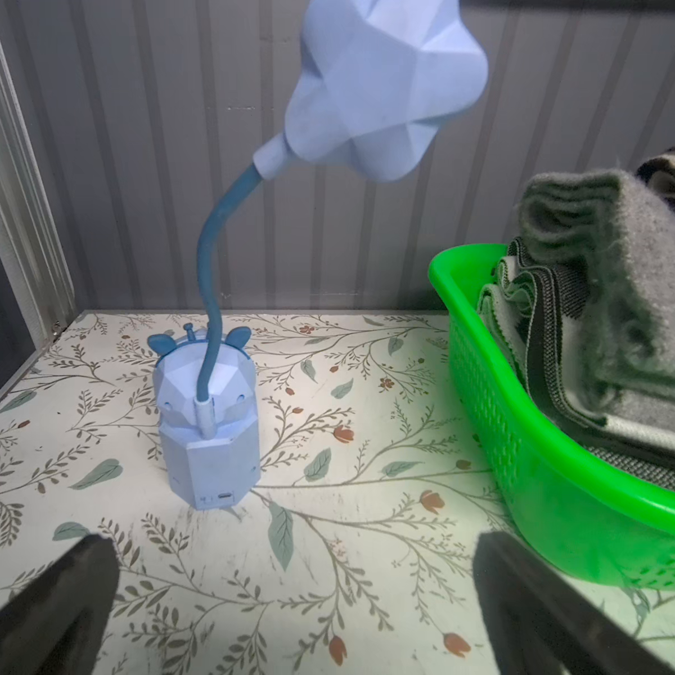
How far does the arm still need to advance before the fingertips are even with the green basket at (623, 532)? Answer in cm. A rough figure will do. Digits only.
5
Quick one: is the green basket leftward of the tool tip? (yes/no)
no
